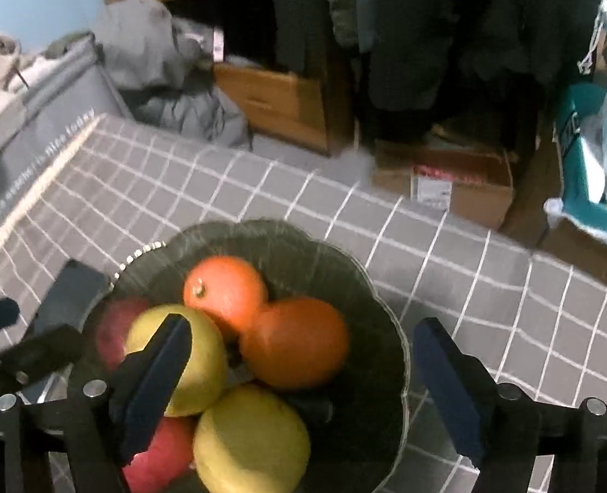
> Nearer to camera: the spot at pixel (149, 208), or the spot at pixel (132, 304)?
spot at pixel (132, 304)
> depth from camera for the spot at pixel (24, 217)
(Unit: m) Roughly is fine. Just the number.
0.35
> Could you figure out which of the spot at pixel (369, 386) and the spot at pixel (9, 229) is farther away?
spot at pixel (9, 229)
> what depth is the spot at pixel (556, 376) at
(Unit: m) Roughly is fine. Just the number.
0.18
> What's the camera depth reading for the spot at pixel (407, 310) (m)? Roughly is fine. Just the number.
0.23
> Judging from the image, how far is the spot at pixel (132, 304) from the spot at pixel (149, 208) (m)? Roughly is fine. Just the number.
0.15
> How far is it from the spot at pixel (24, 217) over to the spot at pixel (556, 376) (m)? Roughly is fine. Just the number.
0.60
